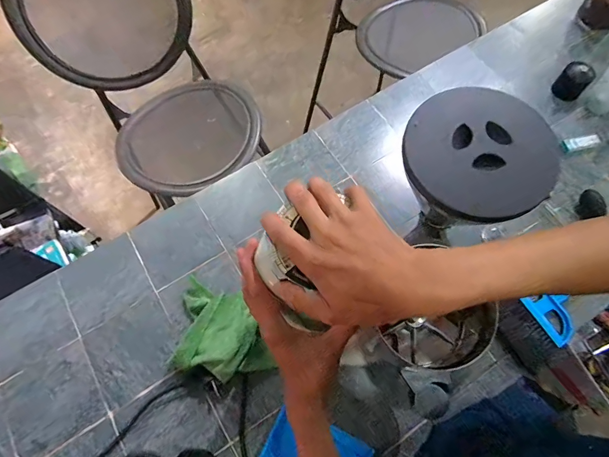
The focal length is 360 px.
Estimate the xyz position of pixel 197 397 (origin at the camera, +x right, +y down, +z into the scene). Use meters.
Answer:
(-0.182, 0.291, 0.636)

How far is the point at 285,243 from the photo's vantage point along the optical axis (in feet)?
1.10

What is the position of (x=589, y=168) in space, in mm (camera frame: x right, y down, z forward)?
(609, -128, 733)

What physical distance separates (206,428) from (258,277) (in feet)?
1.28

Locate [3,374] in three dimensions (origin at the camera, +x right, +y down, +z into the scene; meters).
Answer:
(-0.537, 0.261, 0.685)

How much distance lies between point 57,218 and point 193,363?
1.31m

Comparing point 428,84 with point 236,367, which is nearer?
point 236,367

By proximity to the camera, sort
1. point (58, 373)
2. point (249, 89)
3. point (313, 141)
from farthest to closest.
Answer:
point (249, 89), point (313, 141), point (58, 373)

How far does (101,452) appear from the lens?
24.30 inches

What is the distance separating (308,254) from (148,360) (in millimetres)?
494

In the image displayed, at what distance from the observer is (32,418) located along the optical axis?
650mm

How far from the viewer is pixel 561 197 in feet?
2.33

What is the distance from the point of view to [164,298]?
709mm

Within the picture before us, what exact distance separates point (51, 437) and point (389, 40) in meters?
1.57

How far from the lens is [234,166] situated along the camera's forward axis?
1038 millimetres

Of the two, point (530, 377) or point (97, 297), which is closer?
point (530, 377)

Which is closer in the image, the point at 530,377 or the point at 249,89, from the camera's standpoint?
the point at 530,377

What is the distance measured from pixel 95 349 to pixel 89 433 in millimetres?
135

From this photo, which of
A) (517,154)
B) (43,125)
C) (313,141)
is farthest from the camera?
(43,125)

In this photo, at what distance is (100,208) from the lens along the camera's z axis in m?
1.99

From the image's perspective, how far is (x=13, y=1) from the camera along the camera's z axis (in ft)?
2.93

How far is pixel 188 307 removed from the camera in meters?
0.67

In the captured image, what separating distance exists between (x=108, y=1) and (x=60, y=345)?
86.21 inches
